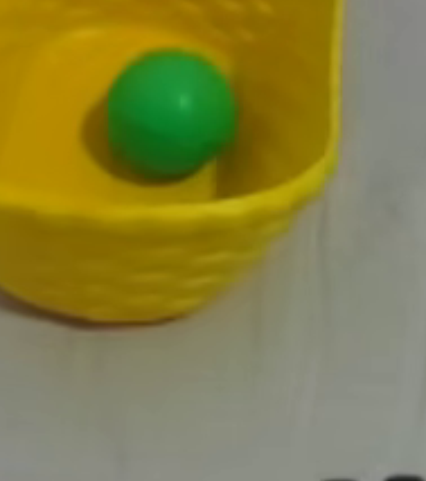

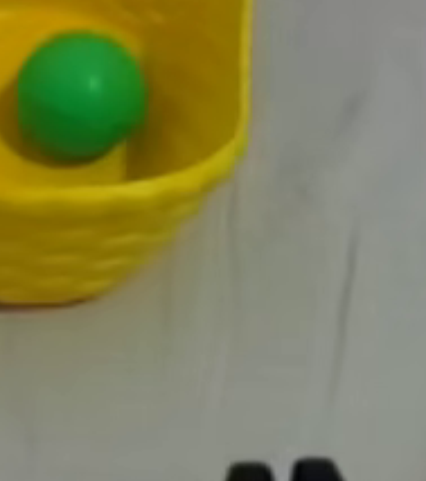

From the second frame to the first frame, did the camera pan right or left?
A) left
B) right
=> A
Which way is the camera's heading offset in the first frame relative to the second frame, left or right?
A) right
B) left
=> B
